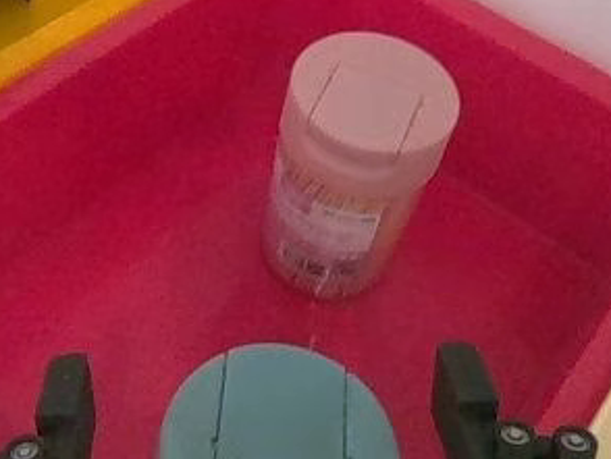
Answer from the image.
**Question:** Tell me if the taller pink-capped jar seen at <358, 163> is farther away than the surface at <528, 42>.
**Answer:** no

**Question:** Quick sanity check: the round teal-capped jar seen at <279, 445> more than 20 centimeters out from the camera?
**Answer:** no

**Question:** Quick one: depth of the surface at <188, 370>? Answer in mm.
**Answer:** 264 millimeters

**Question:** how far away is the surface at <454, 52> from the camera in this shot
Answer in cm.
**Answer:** 30 centimeters

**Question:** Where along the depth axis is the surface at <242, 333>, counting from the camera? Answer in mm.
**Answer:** 275 millimeters

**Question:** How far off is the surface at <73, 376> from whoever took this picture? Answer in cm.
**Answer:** 16 centimeters

